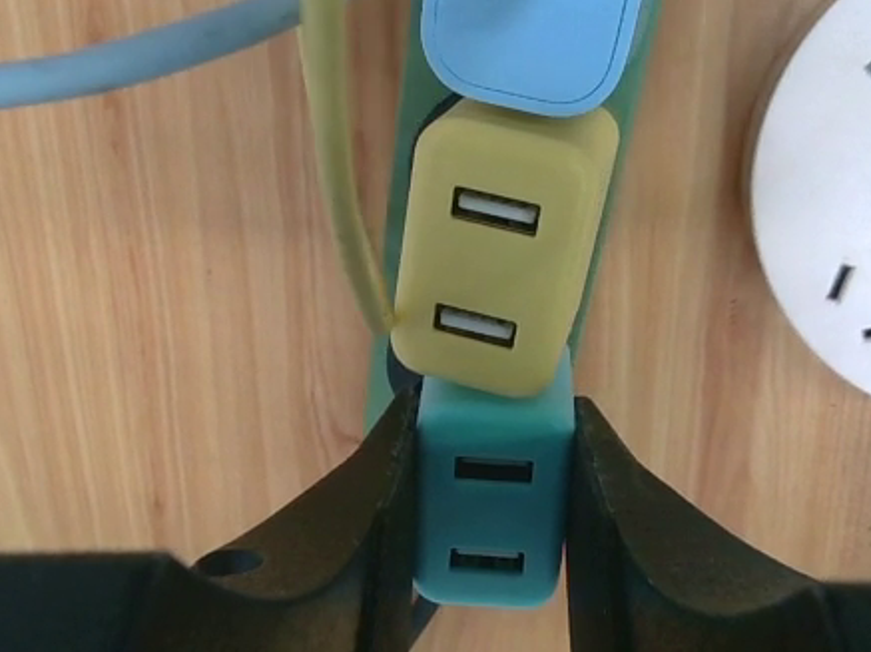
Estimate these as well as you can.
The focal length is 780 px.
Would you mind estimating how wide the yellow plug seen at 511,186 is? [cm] Looks like 2.7 cm.
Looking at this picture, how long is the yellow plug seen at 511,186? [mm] 41 mm or so.
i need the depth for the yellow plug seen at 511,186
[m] Roughly 0.108 m.
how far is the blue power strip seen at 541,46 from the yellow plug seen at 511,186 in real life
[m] Roughly 0.019 m in a straight line.
